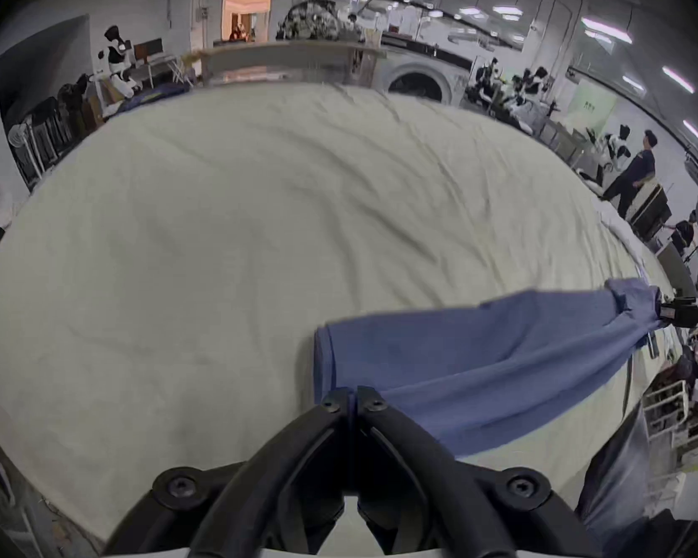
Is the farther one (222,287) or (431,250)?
(431,250)

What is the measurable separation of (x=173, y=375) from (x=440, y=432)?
7.54 inches

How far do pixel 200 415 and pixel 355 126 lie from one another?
19.80 inches

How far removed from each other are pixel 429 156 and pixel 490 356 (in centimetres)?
36.6

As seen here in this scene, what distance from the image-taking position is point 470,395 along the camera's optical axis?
141 mm

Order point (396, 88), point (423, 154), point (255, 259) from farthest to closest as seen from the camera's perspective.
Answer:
1. point (396, 88)
2. point (423, 154)
3. point (255, 259)

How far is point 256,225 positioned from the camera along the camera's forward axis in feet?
0.736

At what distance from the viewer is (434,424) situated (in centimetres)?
13.2

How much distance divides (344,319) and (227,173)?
24.4 cm

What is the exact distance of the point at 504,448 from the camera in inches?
5.32

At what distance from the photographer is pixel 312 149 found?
1.072ft

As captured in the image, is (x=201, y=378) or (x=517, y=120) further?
(x=517, y=120)

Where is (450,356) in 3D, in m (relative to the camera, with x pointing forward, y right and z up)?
(0.160, 0.075, -0.057)

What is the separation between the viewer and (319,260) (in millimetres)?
213

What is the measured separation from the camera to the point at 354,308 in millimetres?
192

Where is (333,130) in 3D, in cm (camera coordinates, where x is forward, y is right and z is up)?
(38.6, -2.9, 27.4)

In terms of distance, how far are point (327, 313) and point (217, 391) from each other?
10.2 cm

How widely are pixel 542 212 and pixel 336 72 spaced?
1305mm

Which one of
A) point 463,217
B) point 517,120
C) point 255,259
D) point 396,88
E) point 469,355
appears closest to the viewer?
point 469,355

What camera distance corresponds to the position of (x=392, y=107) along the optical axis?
0.558 meters

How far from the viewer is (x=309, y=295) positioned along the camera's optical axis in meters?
0.192

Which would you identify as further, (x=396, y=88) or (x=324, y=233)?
(x=396, y=88)

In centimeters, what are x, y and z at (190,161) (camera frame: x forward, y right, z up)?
(27.3, -23.1, 17.3)
